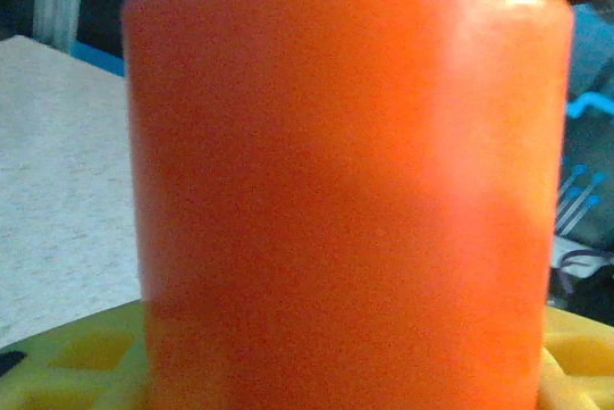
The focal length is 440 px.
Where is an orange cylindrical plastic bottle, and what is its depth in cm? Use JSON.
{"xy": [348, 47], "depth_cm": 4.3}
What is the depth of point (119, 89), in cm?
62.1
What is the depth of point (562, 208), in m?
0.740
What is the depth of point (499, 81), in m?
0.046
